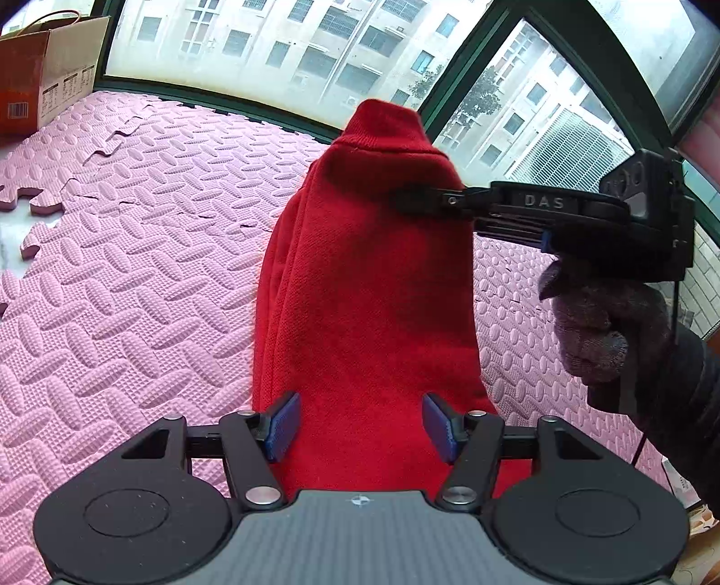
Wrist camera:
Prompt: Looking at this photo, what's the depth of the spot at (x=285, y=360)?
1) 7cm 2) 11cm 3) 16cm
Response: 3

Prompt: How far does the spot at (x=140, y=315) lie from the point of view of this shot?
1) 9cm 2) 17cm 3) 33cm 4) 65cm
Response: 2

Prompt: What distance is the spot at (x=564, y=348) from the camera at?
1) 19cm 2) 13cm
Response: 1

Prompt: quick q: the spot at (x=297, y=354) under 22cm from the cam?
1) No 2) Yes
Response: 2

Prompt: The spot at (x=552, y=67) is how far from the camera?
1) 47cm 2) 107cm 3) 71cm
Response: 1

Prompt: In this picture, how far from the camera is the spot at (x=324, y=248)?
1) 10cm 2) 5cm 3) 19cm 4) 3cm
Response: 3

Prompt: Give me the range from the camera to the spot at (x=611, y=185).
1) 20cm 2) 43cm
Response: 1

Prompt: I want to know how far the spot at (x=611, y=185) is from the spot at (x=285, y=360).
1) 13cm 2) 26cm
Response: 2

